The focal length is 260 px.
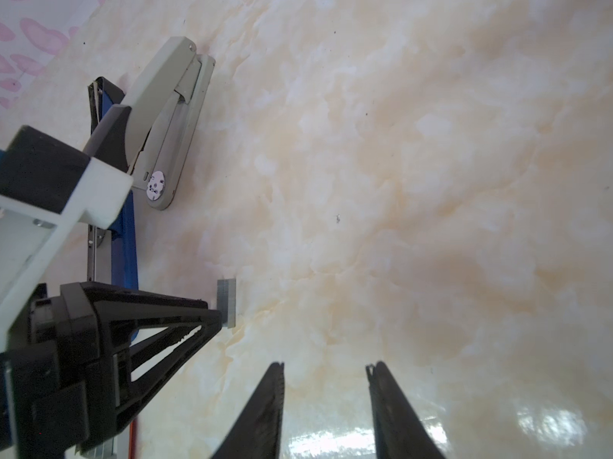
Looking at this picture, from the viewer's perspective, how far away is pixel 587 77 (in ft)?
0.401

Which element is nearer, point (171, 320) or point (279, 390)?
point (279, 390)

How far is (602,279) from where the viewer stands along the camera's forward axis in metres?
0.110

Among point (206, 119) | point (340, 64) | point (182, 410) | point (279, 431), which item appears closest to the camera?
point (279, 431)

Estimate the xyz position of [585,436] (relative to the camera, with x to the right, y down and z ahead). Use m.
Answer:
(0.125, 0.087, 0.106)

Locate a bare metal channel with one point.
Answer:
(92, 254)

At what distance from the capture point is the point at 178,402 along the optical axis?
226 mm

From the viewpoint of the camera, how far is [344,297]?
0.169 meters

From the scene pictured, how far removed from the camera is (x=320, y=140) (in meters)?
0.195

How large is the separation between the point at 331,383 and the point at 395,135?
157 millimetres

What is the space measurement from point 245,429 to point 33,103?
27.14 inches

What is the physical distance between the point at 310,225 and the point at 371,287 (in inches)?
2.35

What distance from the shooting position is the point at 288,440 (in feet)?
0.570

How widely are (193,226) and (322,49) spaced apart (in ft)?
0.599

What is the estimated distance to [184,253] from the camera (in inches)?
9.84

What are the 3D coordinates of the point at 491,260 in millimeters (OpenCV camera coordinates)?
(100, 16, 132)

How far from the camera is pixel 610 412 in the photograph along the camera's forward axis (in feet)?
0.337

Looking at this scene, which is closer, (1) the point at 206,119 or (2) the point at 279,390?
(2) the point at 279,390
